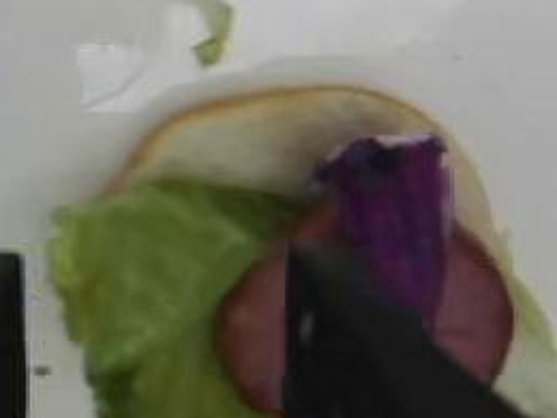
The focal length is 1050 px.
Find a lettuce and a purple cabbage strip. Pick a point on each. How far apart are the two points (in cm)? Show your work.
Lettuce: at (144, 258), depth ≈ 19.9 cm
Purple cabbage strip: at (393, 183), depth ≈ 19.6 cm
Offset in the image plane ≈ 4.9 cm
Depth offset = 19.9 − 19.6 = 0.3 cm
Straight-line distance = √(offset in the image plane² + depth offset²) = √(4.9² + 0.3²) = 4.9 cm
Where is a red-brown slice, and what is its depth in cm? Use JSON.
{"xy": [474, 318], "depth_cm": 21.7}
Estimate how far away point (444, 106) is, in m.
0.235
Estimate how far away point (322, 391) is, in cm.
10.0
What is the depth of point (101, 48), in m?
0.222
